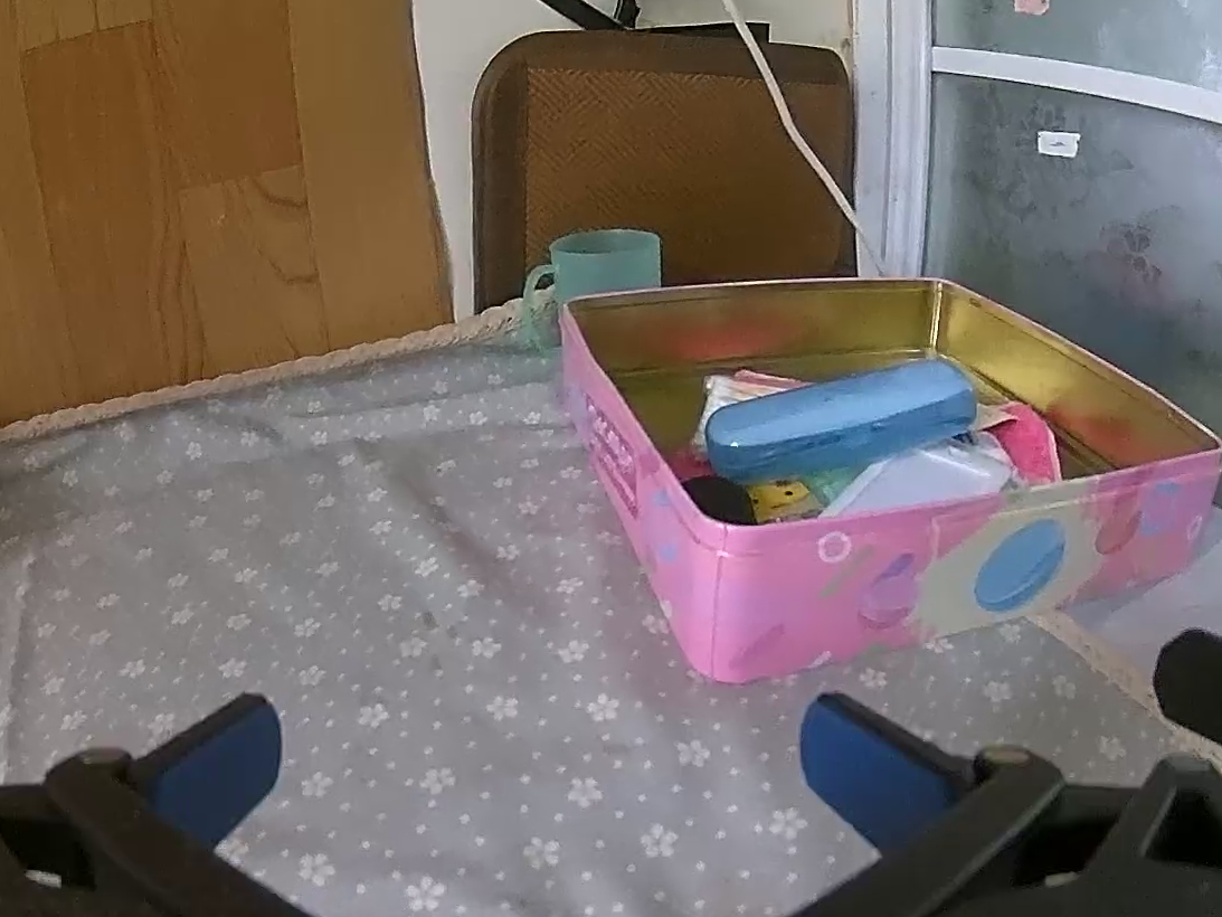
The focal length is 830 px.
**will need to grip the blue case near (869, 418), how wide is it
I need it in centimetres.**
approx. 4cm

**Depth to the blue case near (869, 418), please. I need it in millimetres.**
approx. 390mm

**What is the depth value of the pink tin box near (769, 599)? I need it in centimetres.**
approx. 30cm

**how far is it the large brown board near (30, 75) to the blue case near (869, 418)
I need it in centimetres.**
approx. 53cm

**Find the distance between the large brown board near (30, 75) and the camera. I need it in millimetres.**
approx. 392mm

